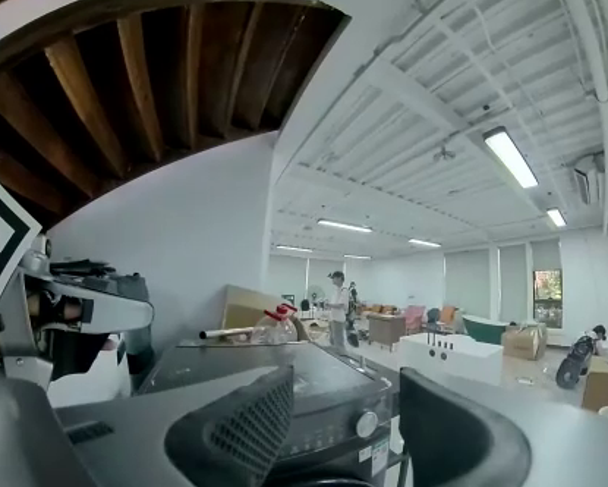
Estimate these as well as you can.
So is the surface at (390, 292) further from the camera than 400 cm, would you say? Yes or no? Yes.
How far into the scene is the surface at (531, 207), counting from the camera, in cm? The camera is 241.4 cm from the surface at (531, 207).
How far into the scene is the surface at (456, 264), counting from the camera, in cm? That's 478.8 cm.
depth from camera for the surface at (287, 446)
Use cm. I'd say 33.0 cm.
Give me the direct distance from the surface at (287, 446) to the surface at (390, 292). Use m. Roughly 6.073 m in a straight line.
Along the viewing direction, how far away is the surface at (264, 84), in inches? Somewhere near 52.2 in.
